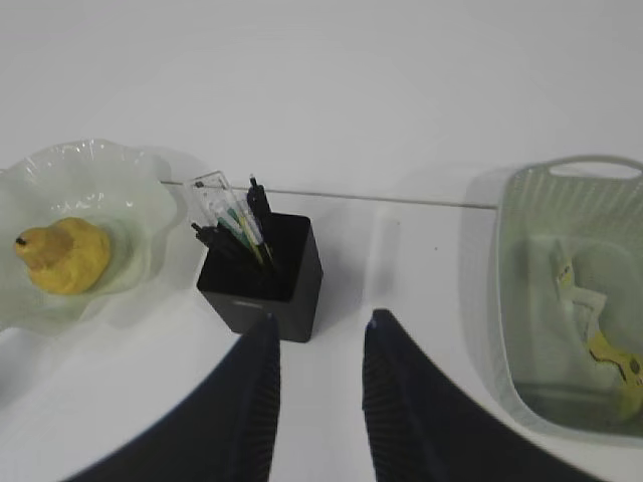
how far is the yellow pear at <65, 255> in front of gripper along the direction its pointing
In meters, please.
0.302 m.
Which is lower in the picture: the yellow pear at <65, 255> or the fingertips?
The fingertips.
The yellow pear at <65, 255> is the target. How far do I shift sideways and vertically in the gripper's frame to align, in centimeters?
Left: 22.2 cm, down: 14.0 cm.
